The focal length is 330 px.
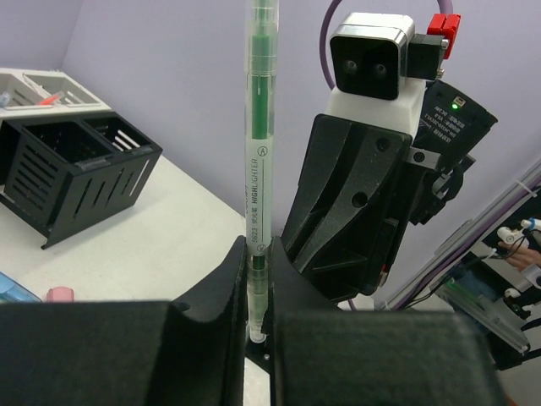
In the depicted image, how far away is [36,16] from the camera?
2.347 feet

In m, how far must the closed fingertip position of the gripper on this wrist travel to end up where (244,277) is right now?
0.03

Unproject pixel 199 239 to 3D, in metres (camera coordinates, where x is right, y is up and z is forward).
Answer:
(-0.148, -0.066, 0.635)

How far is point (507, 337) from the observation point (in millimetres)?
1208

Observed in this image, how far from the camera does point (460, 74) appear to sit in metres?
0.64

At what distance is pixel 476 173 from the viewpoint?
0.69 metres

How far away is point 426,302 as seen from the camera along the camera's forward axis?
107.3 centimetres

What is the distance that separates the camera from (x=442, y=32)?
0.591ft

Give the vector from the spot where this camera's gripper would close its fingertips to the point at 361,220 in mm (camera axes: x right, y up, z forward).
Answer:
(59, 16, 48)

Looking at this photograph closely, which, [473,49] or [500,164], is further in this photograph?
[500,164]

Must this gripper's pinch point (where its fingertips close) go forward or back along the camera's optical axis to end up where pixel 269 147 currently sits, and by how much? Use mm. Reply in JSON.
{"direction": "back", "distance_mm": 32}

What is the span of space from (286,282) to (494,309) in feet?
4.94

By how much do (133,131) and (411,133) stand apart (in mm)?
477

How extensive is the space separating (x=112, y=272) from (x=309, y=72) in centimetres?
54.5

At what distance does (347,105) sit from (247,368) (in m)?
0.40

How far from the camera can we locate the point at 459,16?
18.3 cm

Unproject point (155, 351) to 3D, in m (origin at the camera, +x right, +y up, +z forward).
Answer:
(-0.014, -0.017, 0.038)

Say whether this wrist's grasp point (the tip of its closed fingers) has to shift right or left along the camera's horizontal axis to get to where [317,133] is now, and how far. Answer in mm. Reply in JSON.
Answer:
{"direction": "right", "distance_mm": 33}

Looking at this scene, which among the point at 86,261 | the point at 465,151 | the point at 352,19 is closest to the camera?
the point at 352,19

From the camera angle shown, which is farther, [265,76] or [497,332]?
[497,332]

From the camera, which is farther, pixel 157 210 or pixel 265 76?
pixel 157 210

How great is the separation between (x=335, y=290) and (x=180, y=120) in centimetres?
72.3

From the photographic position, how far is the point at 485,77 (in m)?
0.63

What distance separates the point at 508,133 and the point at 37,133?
31.70 inches

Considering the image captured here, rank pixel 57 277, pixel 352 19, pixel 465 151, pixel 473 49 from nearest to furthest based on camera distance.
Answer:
pixel 352 19, pixel 465 151, pixel 57 277, pixel 473 49

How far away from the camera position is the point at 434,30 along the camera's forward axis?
181 millimetres

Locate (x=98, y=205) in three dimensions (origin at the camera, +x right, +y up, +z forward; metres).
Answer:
(-0.258, 0.001, 0.476)
